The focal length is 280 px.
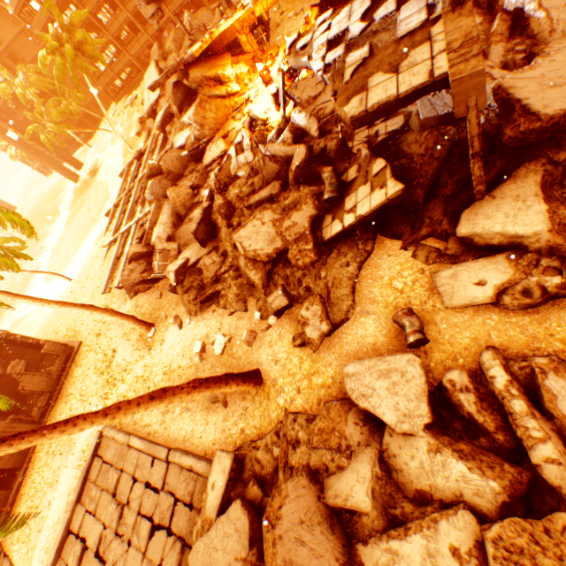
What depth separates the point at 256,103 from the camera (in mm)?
15922

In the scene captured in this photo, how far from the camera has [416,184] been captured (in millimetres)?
7297

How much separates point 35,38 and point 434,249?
7773cm

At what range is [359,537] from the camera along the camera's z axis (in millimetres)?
5285

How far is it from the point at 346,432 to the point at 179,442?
649 centimetres

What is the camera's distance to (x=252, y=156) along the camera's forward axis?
13.5 metres

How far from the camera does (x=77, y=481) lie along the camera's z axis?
12.5 meters

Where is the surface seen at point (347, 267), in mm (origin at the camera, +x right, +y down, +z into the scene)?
(1945, -470, 8586)

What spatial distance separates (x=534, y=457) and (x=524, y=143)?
6.01 m

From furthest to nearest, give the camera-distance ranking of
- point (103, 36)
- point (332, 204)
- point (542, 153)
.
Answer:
point (103, 36) > point (332, 204) > point (542, 153)

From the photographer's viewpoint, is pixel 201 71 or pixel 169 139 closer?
pixel 201 71

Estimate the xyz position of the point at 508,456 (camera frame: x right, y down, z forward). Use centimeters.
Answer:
(386, 298, 485)

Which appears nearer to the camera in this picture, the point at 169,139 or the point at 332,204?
the point at 332,204

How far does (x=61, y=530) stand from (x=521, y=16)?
77.3ft

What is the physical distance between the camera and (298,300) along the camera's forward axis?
9.22 meters

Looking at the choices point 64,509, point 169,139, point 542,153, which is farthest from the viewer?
point 169,139

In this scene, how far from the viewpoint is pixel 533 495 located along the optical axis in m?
4.49

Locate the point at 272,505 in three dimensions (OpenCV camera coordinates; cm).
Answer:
(-20, 435, 553)

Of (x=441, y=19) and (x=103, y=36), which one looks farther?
(x=103, y=36)

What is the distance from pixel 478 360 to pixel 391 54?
6497 millimetres

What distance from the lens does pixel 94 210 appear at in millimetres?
42312

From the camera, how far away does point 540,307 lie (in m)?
6.02

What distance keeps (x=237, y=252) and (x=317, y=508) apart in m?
8.18
